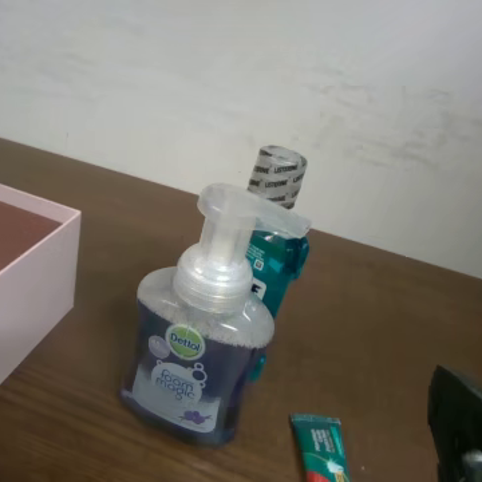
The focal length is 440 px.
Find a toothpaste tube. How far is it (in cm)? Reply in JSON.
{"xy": [317, 429], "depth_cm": 29.8}
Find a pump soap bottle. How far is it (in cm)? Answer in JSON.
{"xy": [208, 326], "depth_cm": 23.6}
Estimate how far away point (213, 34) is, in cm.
55.2
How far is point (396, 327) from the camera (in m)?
0.451
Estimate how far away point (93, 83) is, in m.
0.615
